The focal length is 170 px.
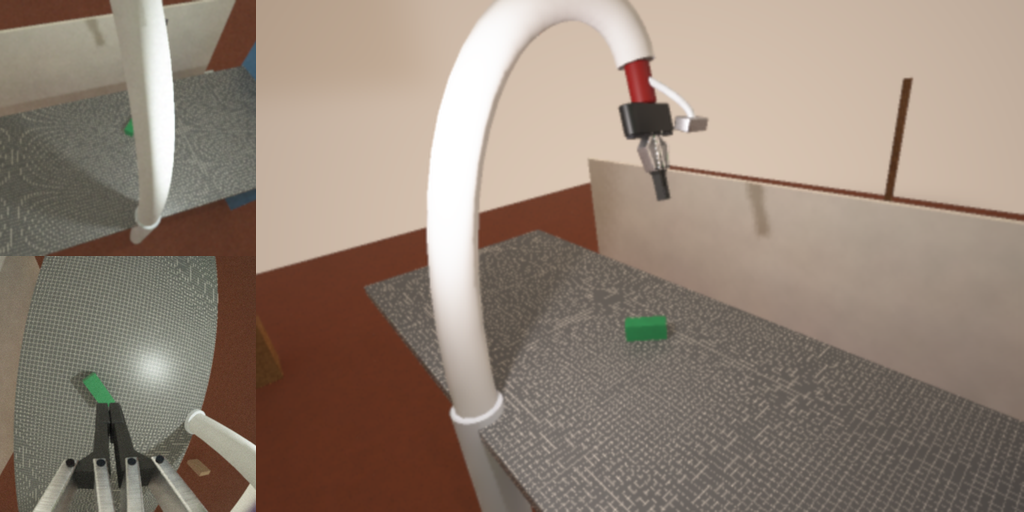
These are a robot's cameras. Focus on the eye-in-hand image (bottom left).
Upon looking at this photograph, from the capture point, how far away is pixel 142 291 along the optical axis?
434 millimetres

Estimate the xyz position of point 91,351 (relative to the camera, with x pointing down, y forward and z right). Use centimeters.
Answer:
(-8.7, 42.0, -9.5)

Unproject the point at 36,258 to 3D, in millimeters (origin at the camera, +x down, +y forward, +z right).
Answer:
(-1135, 1007, -734)

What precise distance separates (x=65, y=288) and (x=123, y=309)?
17.0 centimetres

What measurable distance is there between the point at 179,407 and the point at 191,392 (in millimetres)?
68

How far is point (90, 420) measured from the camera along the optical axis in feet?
1.486

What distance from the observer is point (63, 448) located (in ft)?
1.452

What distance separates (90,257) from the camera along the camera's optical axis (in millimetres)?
372

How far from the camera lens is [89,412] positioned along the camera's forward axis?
0.447 meters

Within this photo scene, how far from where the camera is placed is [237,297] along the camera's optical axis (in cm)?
175.9

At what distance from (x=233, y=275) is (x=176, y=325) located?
2.314 m

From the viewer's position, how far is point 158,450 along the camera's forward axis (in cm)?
54.7

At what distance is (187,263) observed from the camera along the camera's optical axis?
466 mm

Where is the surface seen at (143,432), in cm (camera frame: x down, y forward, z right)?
(15.2, 51.2, 5.2)

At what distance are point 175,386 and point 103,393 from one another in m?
0.240

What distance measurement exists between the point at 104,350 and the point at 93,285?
0.187 metres

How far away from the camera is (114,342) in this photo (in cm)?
43.5
